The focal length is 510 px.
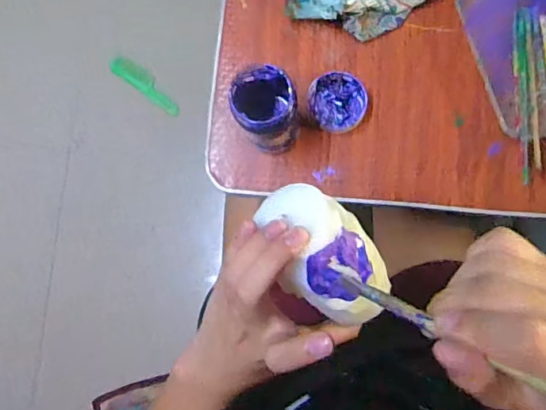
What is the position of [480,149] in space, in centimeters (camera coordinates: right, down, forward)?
(20.4, -5.4, 49.2)

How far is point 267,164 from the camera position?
0.520m

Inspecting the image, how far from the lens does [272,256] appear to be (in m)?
0.280

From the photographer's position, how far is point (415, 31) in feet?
1.669

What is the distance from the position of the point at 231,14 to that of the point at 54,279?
891 millimetres

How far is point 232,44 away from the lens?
53.5 cm

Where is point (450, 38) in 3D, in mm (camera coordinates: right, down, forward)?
(179, -167, 503)

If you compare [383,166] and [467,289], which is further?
[383,166]

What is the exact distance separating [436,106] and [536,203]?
13.2 centimetres

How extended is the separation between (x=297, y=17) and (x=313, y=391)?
1.209 ft

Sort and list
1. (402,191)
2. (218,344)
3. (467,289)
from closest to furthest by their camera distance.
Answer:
(467,289) → (218,344) → (402,191)

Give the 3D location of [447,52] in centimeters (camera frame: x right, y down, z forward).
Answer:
(17.6, -15.4, 50.3)

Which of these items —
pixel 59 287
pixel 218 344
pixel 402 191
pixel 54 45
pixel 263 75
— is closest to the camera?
pixel 218 344

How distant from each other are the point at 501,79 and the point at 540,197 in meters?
0.118

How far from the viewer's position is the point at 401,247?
0.587m

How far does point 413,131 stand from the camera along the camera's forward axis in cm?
49.8

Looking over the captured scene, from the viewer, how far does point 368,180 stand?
0.500 meters

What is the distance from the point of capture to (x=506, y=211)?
47.6 cm

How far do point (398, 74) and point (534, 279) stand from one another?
0.334 m

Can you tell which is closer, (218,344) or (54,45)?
(218,344)

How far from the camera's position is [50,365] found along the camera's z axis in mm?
1235

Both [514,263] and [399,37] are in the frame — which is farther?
[399,37]

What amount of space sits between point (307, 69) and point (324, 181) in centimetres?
11.7
